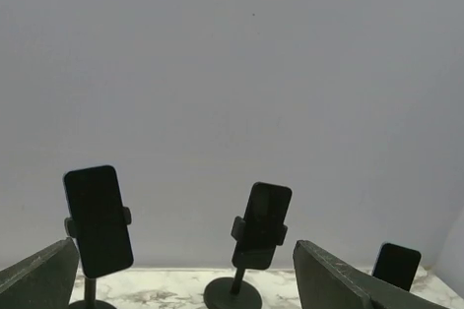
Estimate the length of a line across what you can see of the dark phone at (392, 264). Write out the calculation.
True size ~ 7.0 cm
Edge pixels: (378, 259), (416, 272)
Apparent size = sqrt((416 - 378)**2 + (272 - 259)**2) = 40 px
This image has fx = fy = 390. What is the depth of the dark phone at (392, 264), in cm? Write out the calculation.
Depth = focal length * true size / apparent size = 390 * 7.0 / 40 = 68.2 cm
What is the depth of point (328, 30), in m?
0.65
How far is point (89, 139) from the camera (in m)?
0.65
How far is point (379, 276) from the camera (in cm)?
70.8
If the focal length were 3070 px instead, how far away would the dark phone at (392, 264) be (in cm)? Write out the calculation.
Depth = focal length * true size / apparent size = 3070 * 7.0 / 40 = 537.2 cm
